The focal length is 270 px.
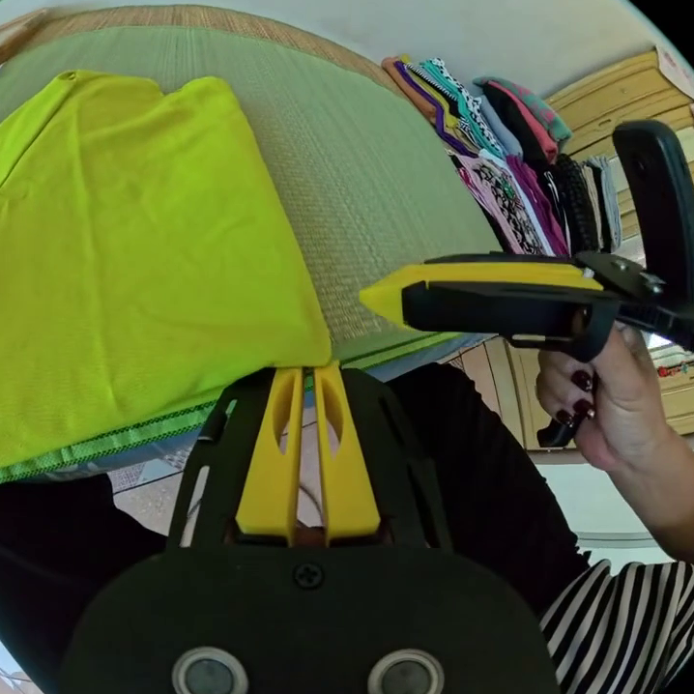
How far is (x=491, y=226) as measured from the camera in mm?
798

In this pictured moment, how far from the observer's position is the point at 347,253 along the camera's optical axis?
1.101ft

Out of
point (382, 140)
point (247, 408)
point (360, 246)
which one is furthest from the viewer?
point (382, 140)

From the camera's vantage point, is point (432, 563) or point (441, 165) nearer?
point (432, 563)

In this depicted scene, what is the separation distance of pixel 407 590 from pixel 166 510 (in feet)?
3.097

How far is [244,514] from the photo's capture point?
58 millimetres

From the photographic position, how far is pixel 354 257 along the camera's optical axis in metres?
0.340

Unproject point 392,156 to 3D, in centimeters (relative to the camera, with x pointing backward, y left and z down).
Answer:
(-52.4, -11.2, -41.9)

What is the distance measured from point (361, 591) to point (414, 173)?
695 millimetres

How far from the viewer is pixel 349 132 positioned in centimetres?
45.7

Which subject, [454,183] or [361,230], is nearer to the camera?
[361,230]

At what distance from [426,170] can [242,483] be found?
76.6 centimetres

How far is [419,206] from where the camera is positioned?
0.502 meters

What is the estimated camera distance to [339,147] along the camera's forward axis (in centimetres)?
41.8

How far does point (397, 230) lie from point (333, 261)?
0.168m

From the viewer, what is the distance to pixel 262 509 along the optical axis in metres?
0.060

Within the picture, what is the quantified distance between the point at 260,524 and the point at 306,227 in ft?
1.044

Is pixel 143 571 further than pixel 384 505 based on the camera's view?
No

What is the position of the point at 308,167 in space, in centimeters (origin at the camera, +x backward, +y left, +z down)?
(-35.3, 4.8, -26.4)

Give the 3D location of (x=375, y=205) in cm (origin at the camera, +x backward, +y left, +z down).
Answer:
(-41.1, -5.0, -22.7)

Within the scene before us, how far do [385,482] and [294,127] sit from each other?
510 mm

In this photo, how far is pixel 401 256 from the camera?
1.318 ft

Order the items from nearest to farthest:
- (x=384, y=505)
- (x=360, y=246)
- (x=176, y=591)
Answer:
(x=176, y=591) → (x=384, y=505) → (x=360, y=246)
